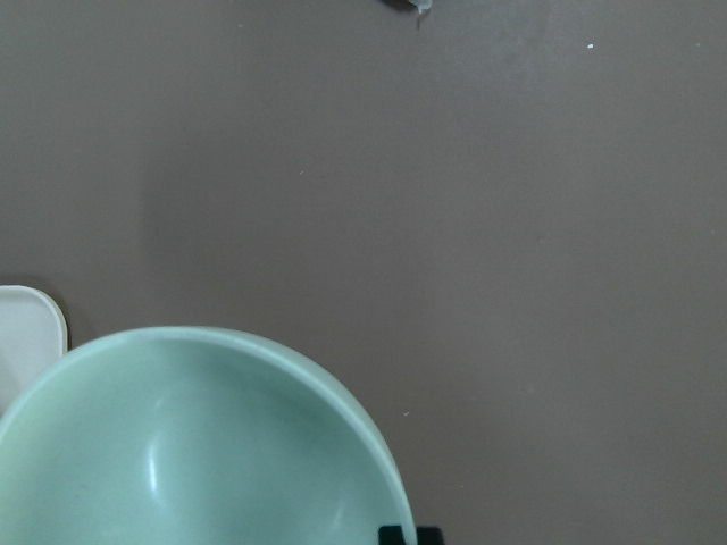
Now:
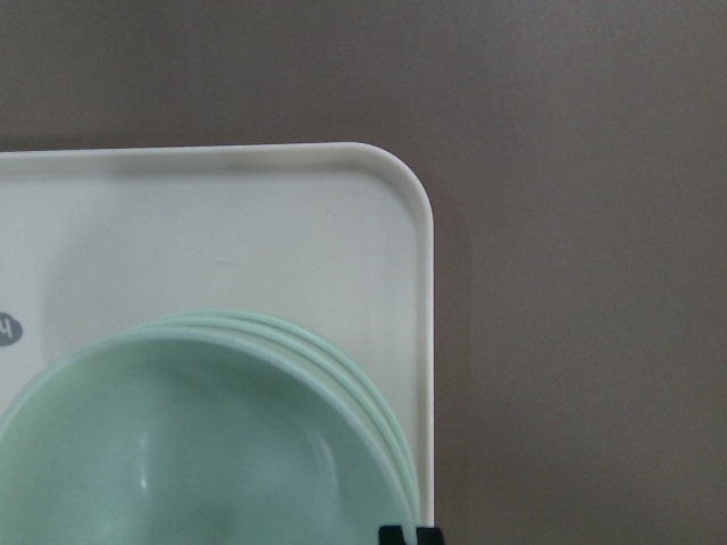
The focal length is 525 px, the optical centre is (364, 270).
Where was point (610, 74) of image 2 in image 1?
[168, 244]
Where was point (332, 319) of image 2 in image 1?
[18, 386]
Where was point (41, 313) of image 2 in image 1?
out of view
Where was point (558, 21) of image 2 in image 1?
[139, 213]
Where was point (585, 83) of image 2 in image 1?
[155, 249]
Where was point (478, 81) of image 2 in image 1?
[98, 247]
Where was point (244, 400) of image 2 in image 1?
out of view
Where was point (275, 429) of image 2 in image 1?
out of view
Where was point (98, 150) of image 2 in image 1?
out of view
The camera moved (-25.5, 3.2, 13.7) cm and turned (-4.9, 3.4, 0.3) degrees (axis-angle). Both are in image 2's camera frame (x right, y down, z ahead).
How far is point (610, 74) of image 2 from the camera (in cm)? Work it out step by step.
Match in image 1: (168, 244)
Lens distortion: small
Corrected for the turn = (168, 244) rotated by (4.9, -3.4, -0.3) degrees = (130, 199)
Parallax in x = 130 - 610 = -480 px
Pixels from centre = 130 - 364 = -234 px
Depth = (focal length × move right - pixels from centre × move ahead) / parallax = (525 × (-25.5) - (-234) × 13.7) / (-480) = (-13387.5 - (-3205.8)) / (-480) = -10181.7 / (-480) = 21.2 cm
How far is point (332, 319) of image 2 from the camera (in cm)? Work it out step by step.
Match in image 1: (18, 386)
Lens distortion: small
Corrected for the turn = (18, 386) rotated by (4.9, -3.4, -0.3) degrees = (-22, 345)
Parallax in x = -22 - 332 = -354 px
Pixels from centre = -22 - 364 = -386 px
Depth = (focal length × move right - pixels from centre × move ahead) / parallax = (525 × (-25.5) - (-386) × 13.7) / (-354) = (-13387.5 - (-5288.2)) / (-354) = -8099.3 / (-354) = 22.9 cm
